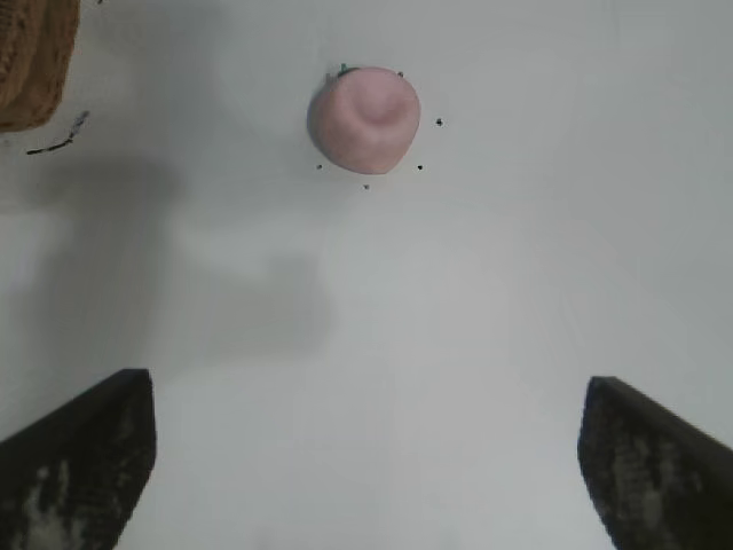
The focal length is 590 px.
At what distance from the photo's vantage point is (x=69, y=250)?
0.325 metres

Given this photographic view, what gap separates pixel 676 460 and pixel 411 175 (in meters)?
0.249

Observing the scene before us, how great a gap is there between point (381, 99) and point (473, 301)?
4.64 inches

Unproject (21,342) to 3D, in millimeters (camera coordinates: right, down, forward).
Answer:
(-190, 43, 323)

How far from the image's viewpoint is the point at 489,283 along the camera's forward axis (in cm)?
32.0

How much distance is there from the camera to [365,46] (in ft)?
1.093

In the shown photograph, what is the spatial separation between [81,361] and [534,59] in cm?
29.9

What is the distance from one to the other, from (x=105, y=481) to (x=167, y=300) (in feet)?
0.760

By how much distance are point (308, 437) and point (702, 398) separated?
8.28 inches

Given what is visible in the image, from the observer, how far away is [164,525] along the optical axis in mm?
313

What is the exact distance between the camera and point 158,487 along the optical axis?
0.315 metres

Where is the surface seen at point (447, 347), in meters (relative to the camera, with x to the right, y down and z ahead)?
(0.042, 0.046, 0.318)

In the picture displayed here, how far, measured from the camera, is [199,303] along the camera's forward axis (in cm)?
32.2

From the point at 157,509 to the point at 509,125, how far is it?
281 millimetres

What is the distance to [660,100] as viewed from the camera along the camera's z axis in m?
0.327

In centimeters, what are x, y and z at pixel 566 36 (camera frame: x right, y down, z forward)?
(11.0, -12.7, 33.1)

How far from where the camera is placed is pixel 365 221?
1.064ft

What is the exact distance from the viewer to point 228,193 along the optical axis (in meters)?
0.326
